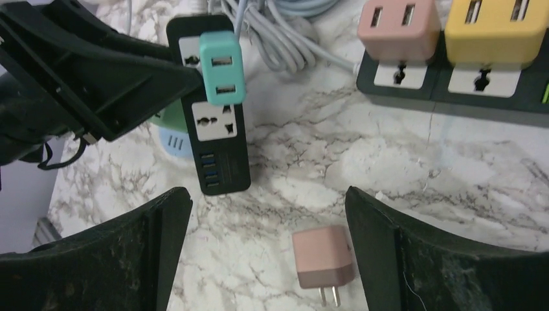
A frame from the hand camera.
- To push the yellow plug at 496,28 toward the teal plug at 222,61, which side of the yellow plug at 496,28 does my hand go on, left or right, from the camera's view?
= right
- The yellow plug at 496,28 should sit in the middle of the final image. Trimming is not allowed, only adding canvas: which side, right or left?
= right
